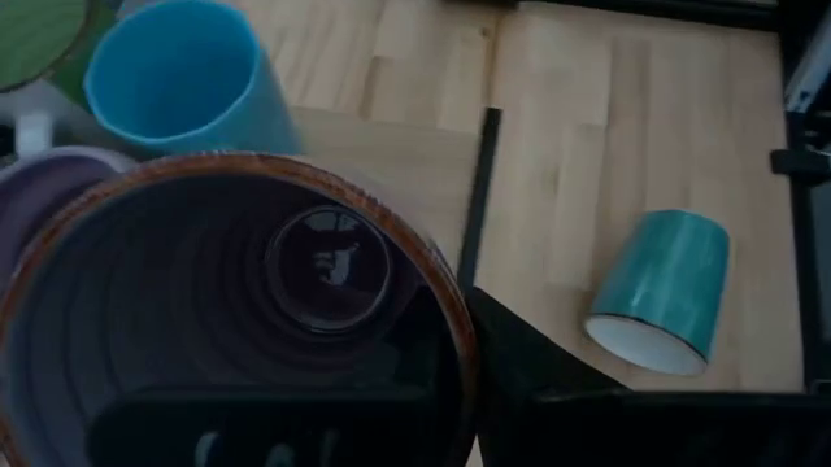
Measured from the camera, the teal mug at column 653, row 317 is 31 cm away.
